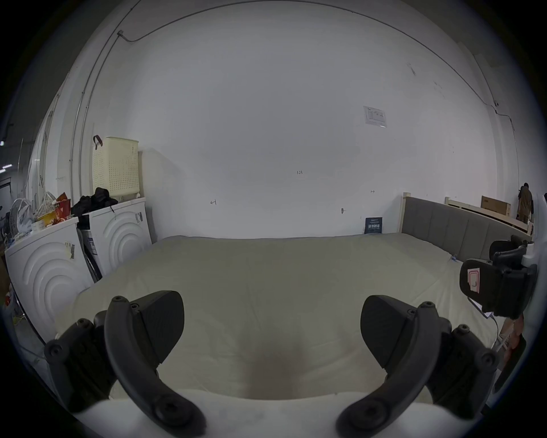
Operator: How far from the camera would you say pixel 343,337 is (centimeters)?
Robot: About 33.7 centimeters.
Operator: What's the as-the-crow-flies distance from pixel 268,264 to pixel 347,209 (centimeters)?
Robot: It comes to 77.2 centimeters.
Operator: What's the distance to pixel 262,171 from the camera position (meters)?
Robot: Roughly 1.095 meters from the viewpoint.
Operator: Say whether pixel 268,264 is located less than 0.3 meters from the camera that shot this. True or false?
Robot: false
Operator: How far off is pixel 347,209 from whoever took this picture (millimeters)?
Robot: Maybe 1154 millimeters.
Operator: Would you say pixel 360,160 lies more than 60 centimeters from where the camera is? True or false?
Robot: true
